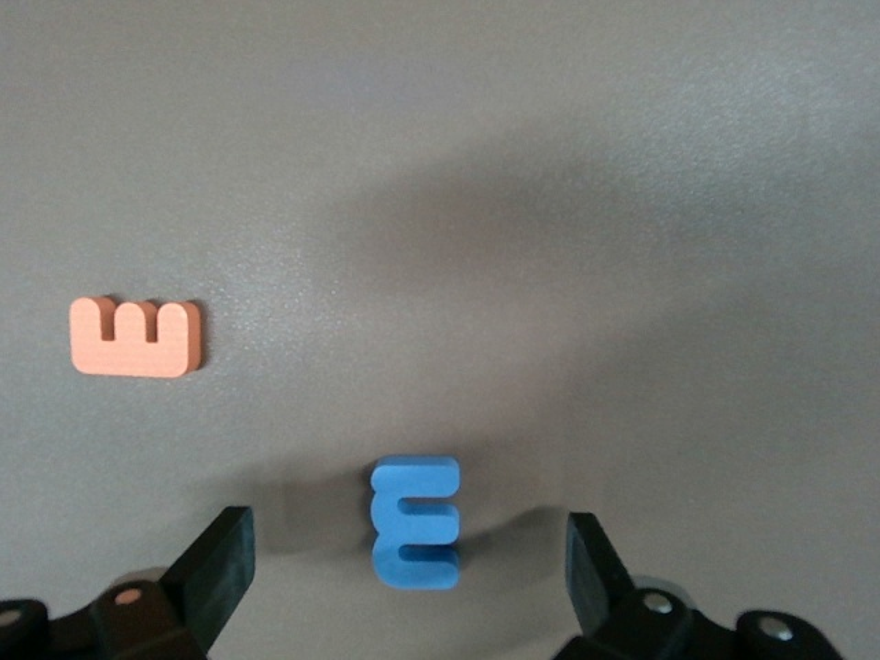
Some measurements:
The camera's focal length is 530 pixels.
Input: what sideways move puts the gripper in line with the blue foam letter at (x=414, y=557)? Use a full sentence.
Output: To line the gripper up with the blue foam letter at (x=414, y=557), it needs to move 0.2 cm to the right.
